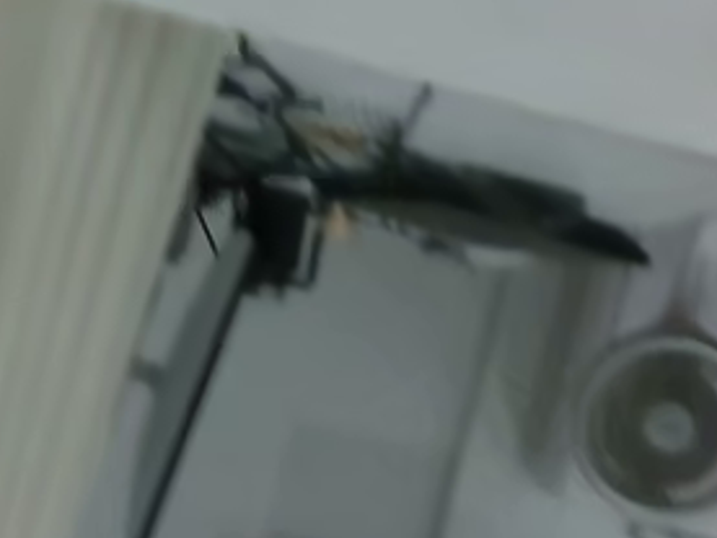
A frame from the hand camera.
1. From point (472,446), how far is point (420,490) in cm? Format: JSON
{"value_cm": 16}
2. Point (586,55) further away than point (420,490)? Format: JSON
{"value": false}
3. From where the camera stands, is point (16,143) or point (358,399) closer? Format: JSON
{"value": "point (16,143)"}
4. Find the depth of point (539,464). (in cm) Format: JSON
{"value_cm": 366}
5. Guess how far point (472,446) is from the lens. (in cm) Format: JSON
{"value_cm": 367}
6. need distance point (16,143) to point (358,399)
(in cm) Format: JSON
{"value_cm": 296}
